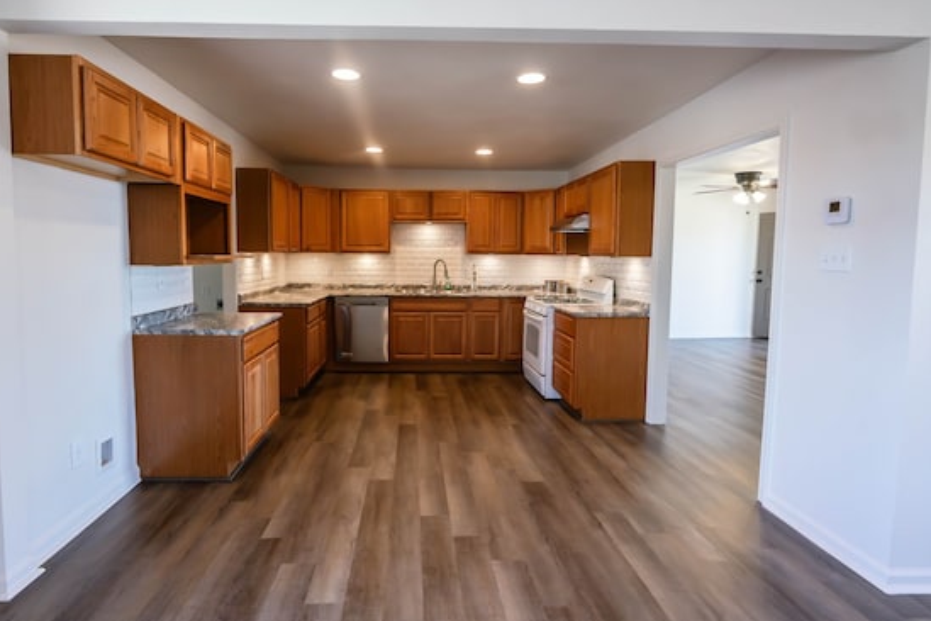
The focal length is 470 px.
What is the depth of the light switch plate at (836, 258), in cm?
216.4
